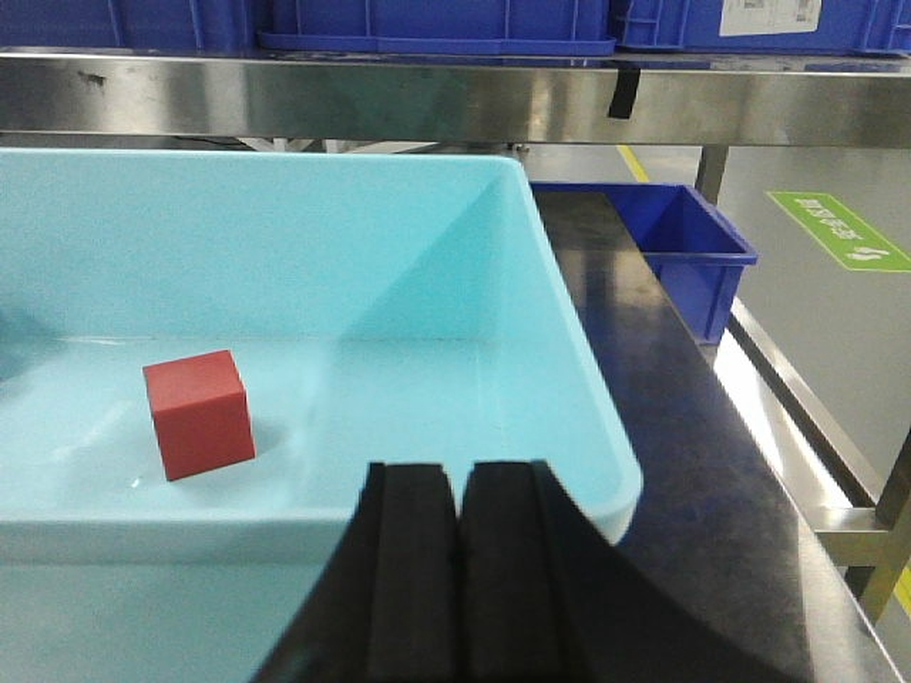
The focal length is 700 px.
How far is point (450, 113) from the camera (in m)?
0.55
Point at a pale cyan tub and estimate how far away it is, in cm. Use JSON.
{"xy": [577, 386], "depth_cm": 19.4}
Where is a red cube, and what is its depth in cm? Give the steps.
Position in the image: (201, 413)
Endpoints: (187, 358), (215, 468)
Apparent size = √((215 − 187)² + (468 − 358)²) = 114 px
Physical size ≈ 4.7 cm
Depth = focal length × physical size / apparent size = 700 × 4.7 / 114 = 28.9 cm
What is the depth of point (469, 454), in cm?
30.1
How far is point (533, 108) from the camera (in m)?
0.55
